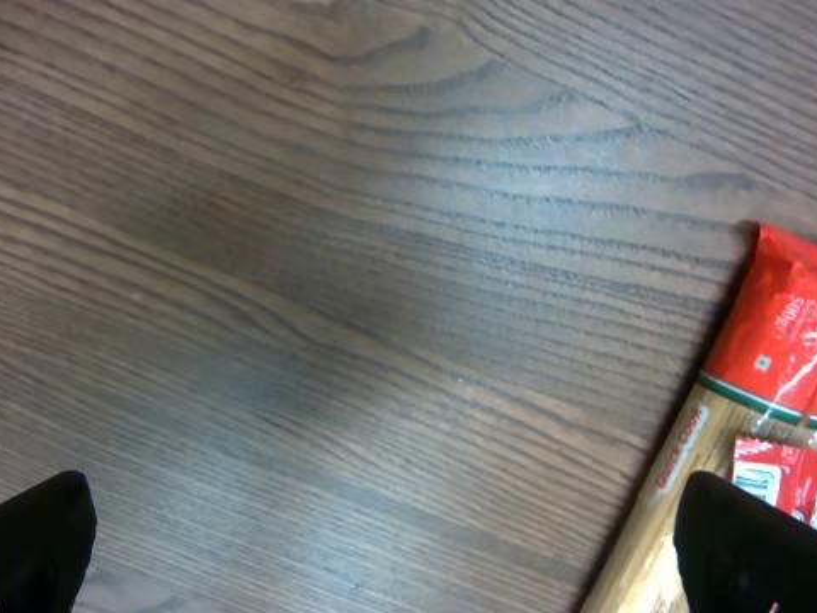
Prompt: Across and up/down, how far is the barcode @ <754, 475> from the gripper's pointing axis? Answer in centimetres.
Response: 14.8 cm right / 8.0 cm down.

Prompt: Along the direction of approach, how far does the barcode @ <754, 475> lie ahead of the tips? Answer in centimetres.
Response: 9.2 cm.

